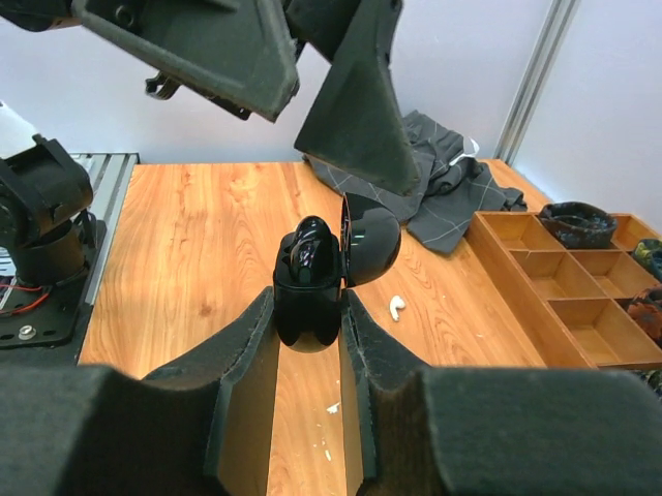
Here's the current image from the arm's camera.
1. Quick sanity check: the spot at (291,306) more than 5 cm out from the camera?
Yes
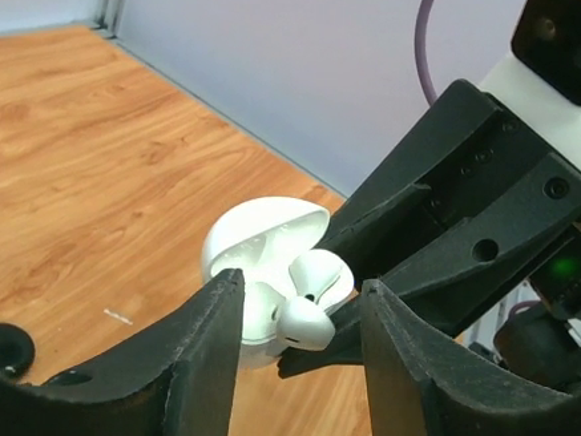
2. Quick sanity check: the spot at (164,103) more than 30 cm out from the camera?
Yes
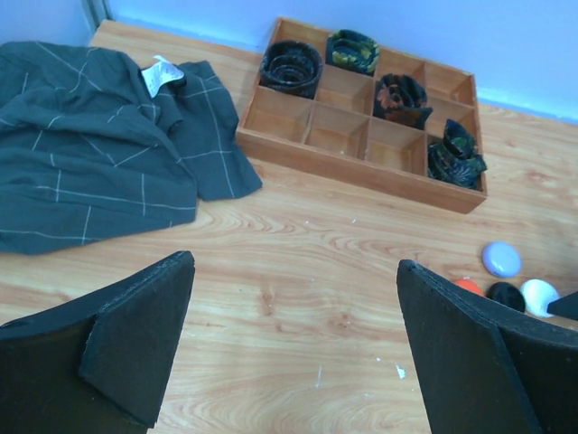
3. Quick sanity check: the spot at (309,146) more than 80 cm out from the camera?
No
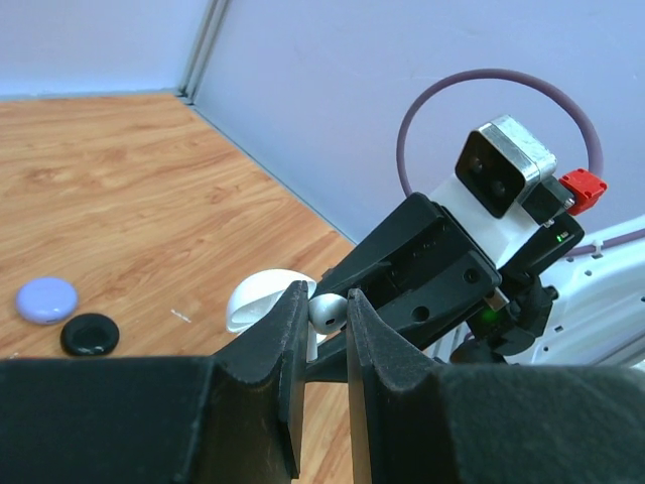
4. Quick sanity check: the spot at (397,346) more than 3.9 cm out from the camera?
Yes
